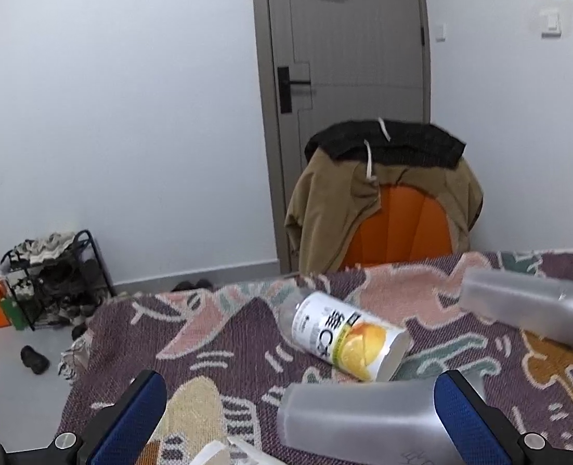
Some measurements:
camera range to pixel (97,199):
150.2 centimeters
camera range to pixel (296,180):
163.9 centimeters
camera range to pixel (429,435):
16.5 centimeters
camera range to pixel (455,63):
123.0 centimeters
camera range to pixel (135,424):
7.7 centimeters
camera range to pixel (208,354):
34.1 centimeters
